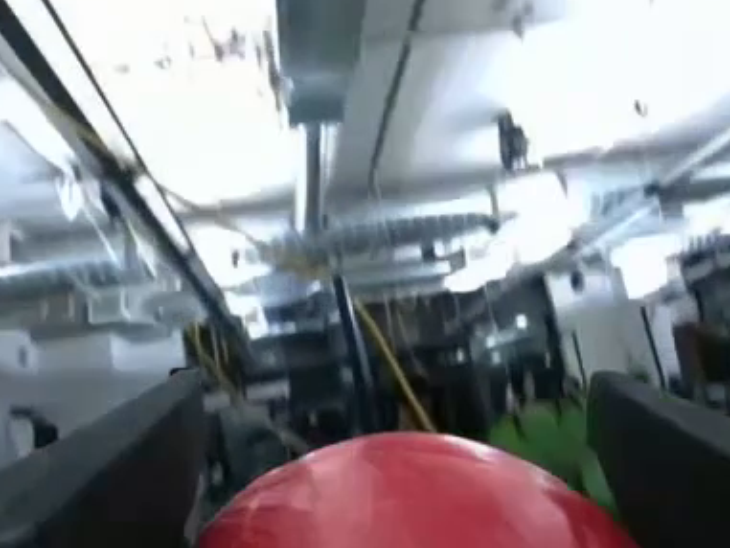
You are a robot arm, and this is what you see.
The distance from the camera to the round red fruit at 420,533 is 7.2 cm.
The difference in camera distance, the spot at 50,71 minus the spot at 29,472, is 183.9 cm.
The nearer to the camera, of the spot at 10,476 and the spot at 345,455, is the spot at 10,476.
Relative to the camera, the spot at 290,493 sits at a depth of 8.0 cm.
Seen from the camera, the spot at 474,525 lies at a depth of 7.3 cm.
